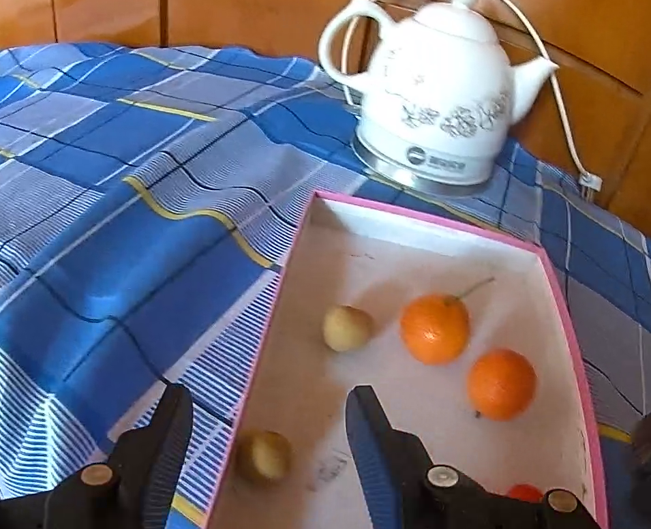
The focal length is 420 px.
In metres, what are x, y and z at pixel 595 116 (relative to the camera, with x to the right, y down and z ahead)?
(0.358, -0.193, 0.439)

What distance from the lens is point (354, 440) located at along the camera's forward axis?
0.106 metres

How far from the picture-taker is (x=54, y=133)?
1.253ft

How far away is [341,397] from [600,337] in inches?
9.04

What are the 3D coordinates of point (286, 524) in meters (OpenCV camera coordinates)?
(-0.014, 0.113, 0.156)

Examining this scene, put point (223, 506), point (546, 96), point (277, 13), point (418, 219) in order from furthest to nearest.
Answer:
point (277, 13), point (546, 96), point (418, 219), point (223, 506)

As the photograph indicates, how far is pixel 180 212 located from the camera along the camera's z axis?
297 millimetres

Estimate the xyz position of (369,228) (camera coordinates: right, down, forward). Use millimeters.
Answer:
(33, -27, 309)

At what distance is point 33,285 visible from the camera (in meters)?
0.209

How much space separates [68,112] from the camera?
0.423m

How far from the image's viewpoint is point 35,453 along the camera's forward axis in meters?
0.146

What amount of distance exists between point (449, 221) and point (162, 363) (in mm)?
221

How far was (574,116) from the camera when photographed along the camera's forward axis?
455 mm

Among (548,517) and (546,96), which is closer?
(548,517)

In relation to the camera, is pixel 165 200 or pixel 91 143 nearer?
pixel 165 200

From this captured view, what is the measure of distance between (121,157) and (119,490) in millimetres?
360

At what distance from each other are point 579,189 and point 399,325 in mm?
398

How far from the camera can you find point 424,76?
33.0 centimetres

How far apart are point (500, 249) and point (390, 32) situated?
0.716 feet

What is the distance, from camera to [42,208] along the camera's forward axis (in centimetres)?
28.6

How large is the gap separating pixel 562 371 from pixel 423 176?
0.722 ft

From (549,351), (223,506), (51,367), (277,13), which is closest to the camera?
(223,506)

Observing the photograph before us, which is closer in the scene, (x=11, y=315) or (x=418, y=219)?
(x=11, y=315)
